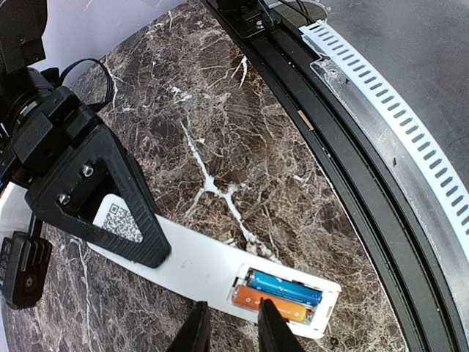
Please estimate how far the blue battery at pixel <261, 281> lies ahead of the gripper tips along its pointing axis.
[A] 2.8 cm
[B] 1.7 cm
A
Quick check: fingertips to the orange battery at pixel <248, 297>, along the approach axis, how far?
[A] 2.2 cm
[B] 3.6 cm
A
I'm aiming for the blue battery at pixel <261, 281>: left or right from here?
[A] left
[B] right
B
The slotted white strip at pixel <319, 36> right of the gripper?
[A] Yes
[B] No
A
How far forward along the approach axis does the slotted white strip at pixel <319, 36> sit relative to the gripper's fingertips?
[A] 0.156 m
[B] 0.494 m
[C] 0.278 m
C
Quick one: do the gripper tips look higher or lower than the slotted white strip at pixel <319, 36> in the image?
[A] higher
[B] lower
B
